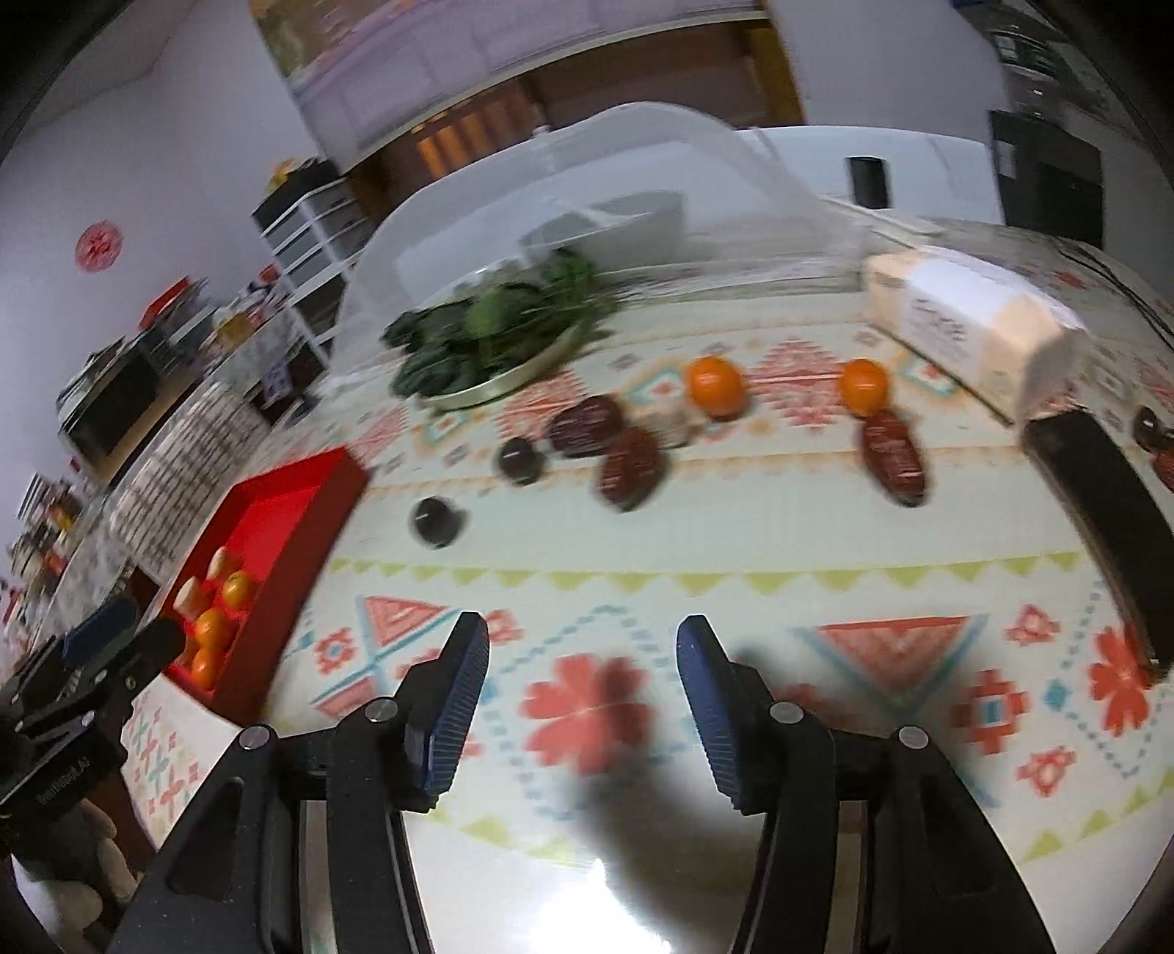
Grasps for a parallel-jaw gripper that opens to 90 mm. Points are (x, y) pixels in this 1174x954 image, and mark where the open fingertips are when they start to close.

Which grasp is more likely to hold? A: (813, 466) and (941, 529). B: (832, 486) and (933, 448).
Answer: B

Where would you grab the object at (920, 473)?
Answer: [[829, 444], [953, 500]]

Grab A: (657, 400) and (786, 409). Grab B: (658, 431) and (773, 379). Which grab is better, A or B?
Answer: A

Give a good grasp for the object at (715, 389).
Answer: [[676, 407], [762, 396]]

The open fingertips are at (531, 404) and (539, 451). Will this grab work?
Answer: No

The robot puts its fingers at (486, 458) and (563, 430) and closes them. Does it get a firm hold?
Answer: No

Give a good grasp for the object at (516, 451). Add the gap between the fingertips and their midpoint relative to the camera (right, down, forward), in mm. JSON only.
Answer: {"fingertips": [[485, 479], [565, 458]], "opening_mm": 54, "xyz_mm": [-34, -23, 272]}

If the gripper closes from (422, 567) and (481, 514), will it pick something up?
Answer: No

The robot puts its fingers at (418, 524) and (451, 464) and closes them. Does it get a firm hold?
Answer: No

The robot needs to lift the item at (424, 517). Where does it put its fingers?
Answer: [[413, 554], [470, 504]]

